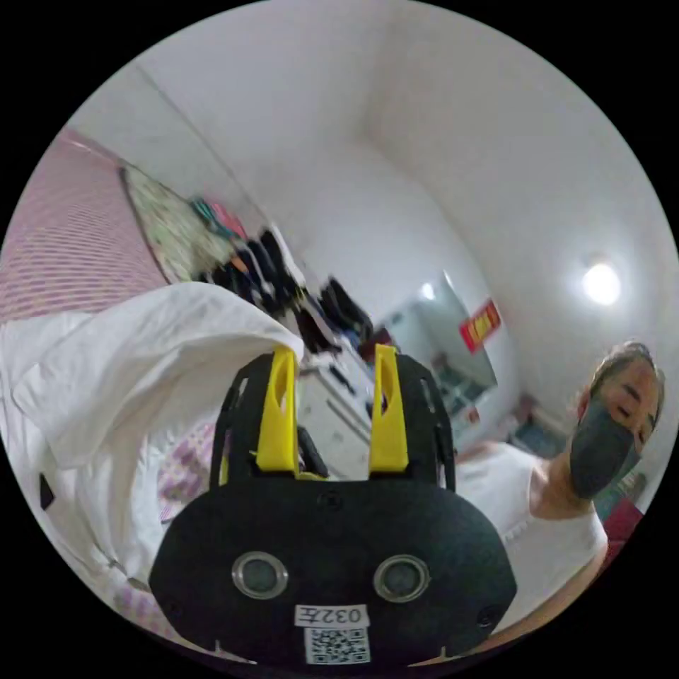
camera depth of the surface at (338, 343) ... 113 cm
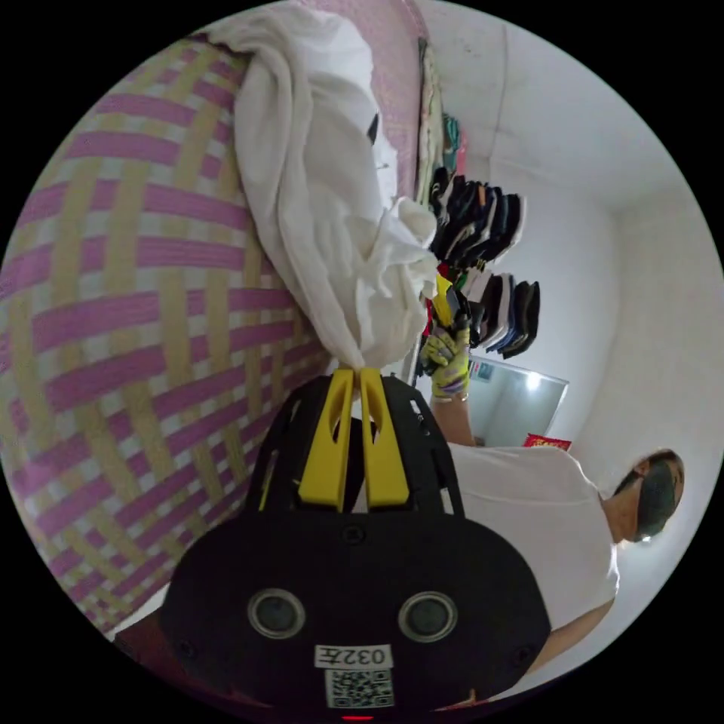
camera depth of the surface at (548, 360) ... 208 cm
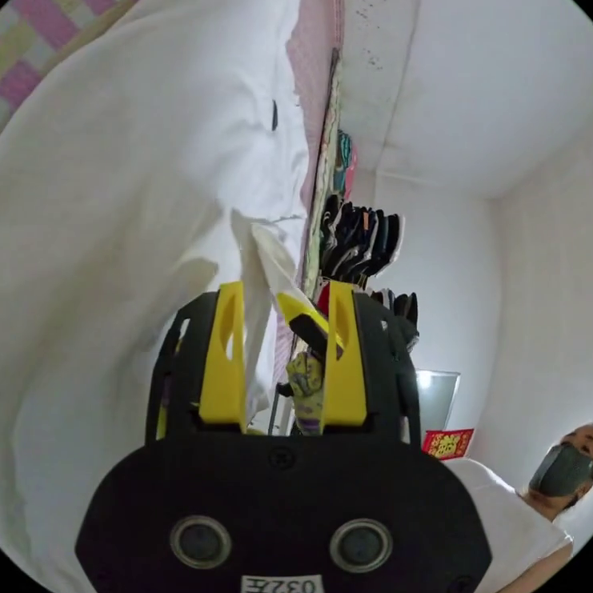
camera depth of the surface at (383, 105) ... 157 cm
